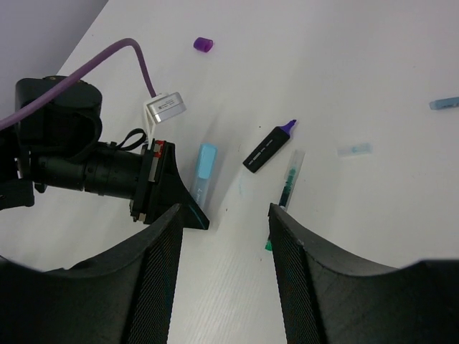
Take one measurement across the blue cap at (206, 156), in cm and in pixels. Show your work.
True size ≈ 4.7 cm
Opposite edges: (202, 178), (209, 143)
Size in the image = √((209 - 202)² + (178 - 143)²) = 36 px
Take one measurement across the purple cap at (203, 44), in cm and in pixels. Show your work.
True size ≈ 3.6 cm
Opposite edges: (194, 42), (212, 47)
Size in the image = √((212 - 194)² + (47 - 42)²) = 19 px
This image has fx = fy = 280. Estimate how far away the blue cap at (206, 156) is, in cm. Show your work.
Distance = focal length · true size / size in the image = 280 · 4.7 / 36 = 36.6 cm
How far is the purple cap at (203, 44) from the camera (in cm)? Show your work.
Distance = focal length · true size / size in the image = 280 · 3.6 / 19 = 53.1 cm
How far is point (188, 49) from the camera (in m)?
0.554
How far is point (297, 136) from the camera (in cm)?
40.5
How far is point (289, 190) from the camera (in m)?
0.370
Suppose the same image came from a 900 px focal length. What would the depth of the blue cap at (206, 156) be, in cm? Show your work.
Distance = focal length · true size / size in the image = 900 · 4.7 / 36 = 117.5 cm
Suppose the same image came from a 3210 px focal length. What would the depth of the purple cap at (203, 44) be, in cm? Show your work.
Distance = focal length · true size / size in the image = 3210 · 3.6 / 19 = 608.2 cm
